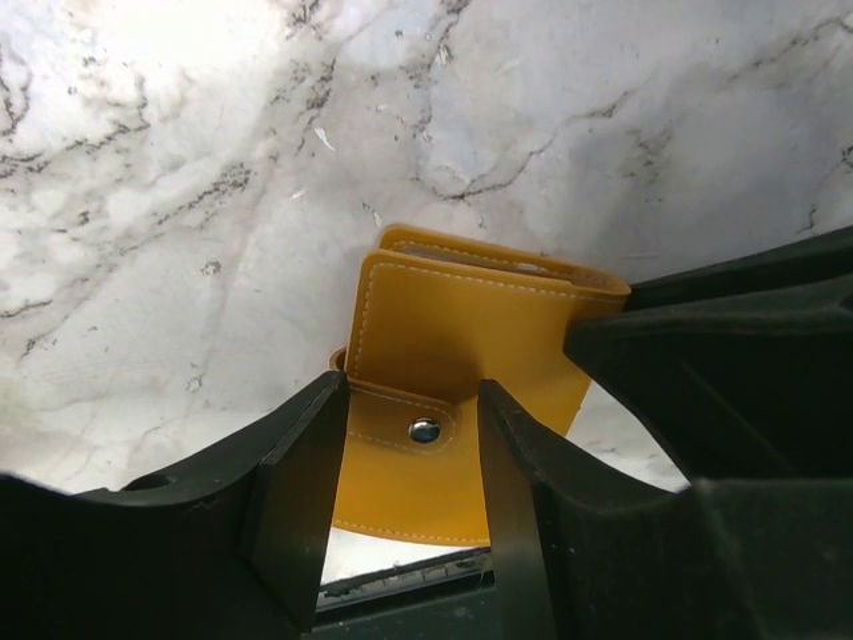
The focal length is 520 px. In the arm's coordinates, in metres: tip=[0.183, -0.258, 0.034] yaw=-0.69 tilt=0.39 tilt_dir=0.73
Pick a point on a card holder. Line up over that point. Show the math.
Card holder: pixel (453, 322)
Spot straight below the gripper: (407, 380)
Error right in the picture ≈ 0.014 m
Error up in the picture ≈ 0.019 m
Picture right, in the arm's axes = (cos(yaw), sin(yaw)) = (cos(-0.69), sin(-0.69)) = (0.771, -0.637)
Picture up, in the arm's axes = (-sin(yaw), cos(yaw)) = (0.637, 0.771)
Move = error right × picture right + error up × picture up = 0.014 × (0.771, -0.637) + 0.019 × (0.637, 0.771) = (0.023, 0.006) m
New position = tip + move = (0.183, -0.258) + (0.023, 0.006) = (0.206, -0.252) m
Distance to move = √(0.023² + 0.006²) = 0.024 m
Lined up already (within 0.02 m)? 0.024 ≥ 0.02, so no
